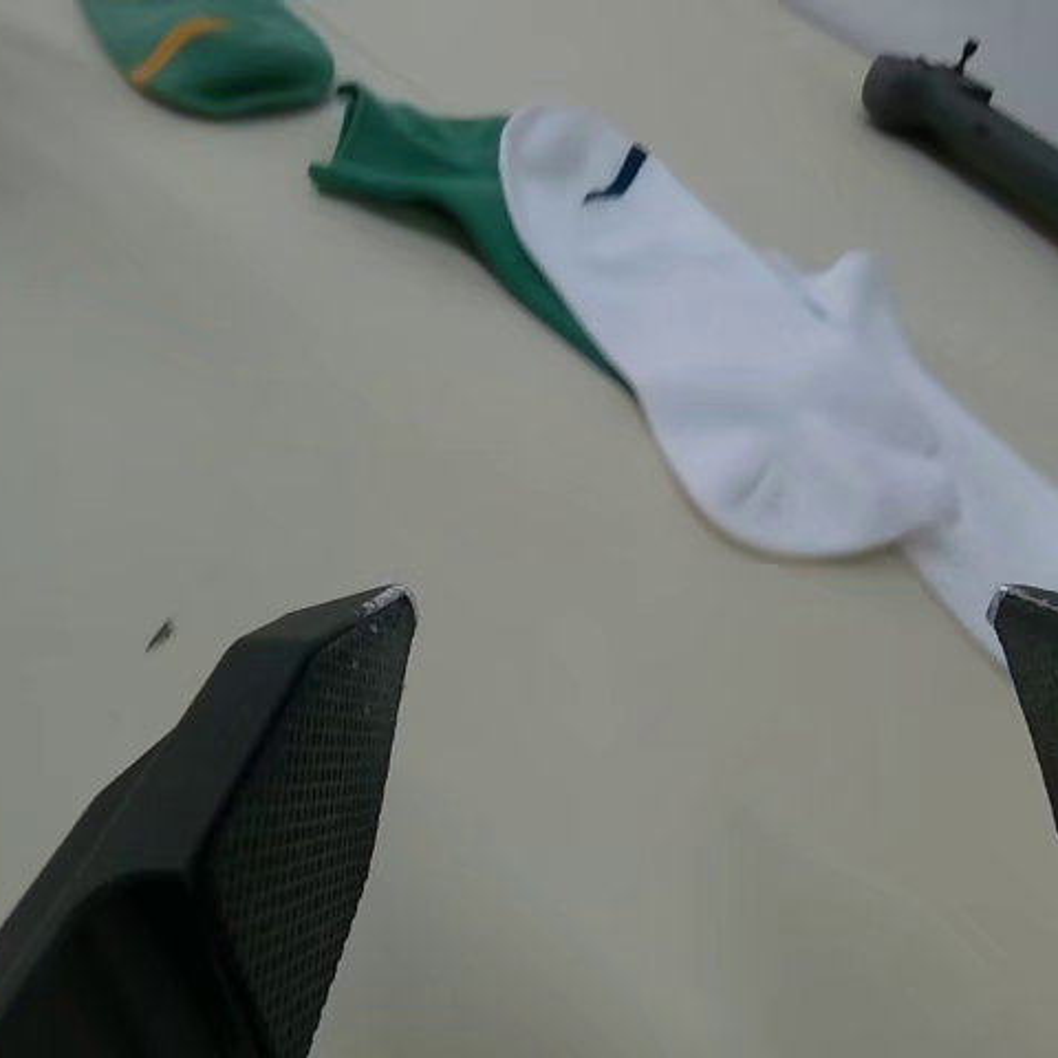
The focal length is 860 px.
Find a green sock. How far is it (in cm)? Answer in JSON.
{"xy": [203, 56], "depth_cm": 29.5}
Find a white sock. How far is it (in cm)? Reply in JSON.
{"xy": [785, 430], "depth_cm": 25.8}
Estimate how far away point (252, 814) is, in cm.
6.1
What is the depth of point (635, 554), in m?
0.21
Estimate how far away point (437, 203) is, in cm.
29.0
